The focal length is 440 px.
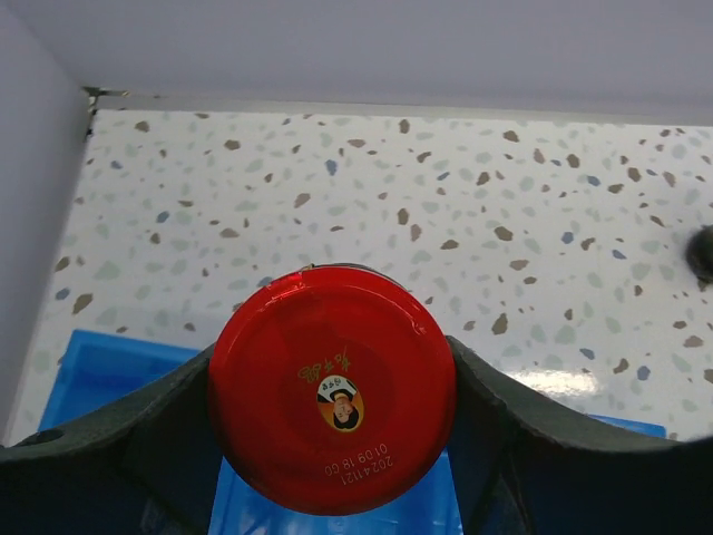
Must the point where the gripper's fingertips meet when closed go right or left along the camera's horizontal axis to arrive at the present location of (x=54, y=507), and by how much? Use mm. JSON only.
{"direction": "left", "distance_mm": 33}

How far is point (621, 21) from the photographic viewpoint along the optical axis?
0.418 meters

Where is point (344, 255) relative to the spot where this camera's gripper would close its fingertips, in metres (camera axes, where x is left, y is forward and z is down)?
(0.012, 0.326, -0.041)

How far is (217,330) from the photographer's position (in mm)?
451

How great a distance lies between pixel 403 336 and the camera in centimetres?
11.1

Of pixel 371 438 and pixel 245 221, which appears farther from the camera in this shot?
pixel 245 221

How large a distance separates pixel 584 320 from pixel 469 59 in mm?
308

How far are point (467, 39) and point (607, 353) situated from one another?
356 mm

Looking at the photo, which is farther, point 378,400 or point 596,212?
point 596,212

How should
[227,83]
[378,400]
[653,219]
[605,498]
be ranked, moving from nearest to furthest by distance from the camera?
[605,498] → [378,400] → [653,219] → [227,83]

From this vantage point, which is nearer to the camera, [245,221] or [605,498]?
[605,498]

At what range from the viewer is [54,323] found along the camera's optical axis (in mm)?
454

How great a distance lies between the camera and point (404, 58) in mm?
481

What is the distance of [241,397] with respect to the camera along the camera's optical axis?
4.37 inches

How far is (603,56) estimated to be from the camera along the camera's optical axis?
46.0 cm

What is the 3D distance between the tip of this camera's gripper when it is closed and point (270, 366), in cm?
4.1

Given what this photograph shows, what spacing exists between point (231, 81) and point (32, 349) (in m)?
0.374

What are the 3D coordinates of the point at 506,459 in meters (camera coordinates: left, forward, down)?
(-0.027, 0.080, 0.035)

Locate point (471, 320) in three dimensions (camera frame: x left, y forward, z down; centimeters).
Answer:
(-11.3, 45.2, 5.1)

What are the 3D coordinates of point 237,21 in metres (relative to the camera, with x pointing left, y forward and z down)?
(0.130, 0.446, -0.258)

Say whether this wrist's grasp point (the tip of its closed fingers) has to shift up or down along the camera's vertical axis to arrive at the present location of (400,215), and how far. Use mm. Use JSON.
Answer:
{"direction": "up", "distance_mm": 87}

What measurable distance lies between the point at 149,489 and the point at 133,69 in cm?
57.3

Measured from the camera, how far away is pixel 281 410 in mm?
111

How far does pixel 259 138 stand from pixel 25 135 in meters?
0.252

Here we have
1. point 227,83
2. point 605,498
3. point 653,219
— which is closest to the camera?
point 605,498

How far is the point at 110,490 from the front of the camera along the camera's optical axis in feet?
0.230

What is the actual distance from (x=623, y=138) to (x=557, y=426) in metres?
0.557
